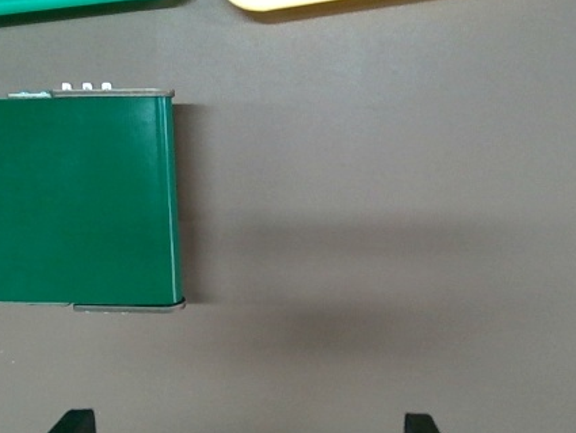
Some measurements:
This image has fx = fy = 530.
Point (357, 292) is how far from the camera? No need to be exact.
About 45 centimetres

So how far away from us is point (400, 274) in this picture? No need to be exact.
About 44 centimetres

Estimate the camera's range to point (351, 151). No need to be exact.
About 42 centimetres

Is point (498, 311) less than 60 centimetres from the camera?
Yes

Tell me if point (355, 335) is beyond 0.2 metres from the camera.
Yes

